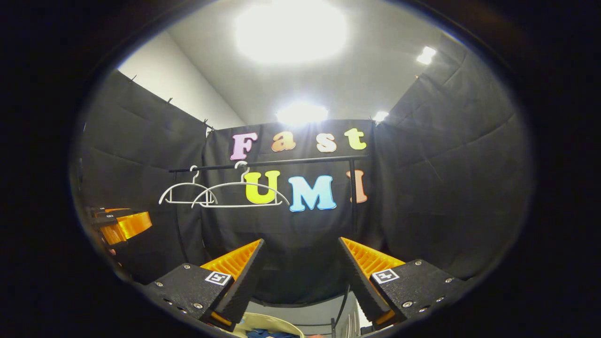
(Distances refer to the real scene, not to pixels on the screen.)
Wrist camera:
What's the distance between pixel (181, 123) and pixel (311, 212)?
149.6 centimetres
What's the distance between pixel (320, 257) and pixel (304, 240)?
20.2 centimetres
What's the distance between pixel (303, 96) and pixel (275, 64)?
94.4 centimetres
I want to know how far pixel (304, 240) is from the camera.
98.7 centimetres
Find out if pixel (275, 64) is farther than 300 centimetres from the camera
no
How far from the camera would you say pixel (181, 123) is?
101.2 centimetres
